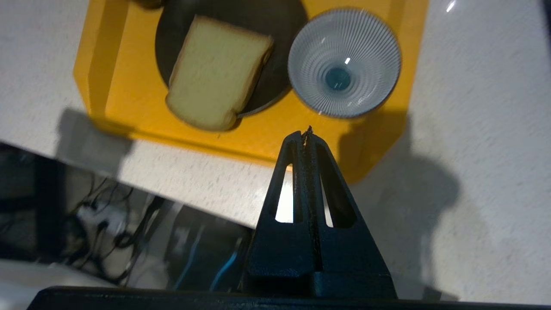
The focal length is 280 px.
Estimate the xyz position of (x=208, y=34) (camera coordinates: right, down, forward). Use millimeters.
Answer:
(-81, -147, 335)

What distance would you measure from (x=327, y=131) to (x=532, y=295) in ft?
0.851

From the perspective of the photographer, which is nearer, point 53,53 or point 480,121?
point 480,121

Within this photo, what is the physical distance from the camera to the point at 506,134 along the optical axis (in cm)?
28.1

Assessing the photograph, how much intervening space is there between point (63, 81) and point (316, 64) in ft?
1.217

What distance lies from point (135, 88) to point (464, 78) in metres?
0.404

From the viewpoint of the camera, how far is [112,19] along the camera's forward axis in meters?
0.379

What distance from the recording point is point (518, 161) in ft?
0.905

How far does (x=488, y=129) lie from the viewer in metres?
0.285

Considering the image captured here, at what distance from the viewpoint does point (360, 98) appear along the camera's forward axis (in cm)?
28.7

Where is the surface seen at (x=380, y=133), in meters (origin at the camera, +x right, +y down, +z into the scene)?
(0.116, -0.025, 0.308)

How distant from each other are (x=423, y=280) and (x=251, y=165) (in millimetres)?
225

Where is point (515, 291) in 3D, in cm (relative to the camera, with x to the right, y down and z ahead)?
(23.9, 13.4, 27.5)

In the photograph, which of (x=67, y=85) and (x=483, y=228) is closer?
(x=483, y=228)

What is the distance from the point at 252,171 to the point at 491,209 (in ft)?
0.840

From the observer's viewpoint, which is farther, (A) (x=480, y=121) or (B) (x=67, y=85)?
(B) (x=67, y=85)

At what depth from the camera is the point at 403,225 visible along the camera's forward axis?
29.5 cm

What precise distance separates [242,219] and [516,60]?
33.9 cm

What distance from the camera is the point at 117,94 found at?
38.6cm

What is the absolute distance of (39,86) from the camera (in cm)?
41.2

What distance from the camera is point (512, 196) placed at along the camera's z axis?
0.275 metres
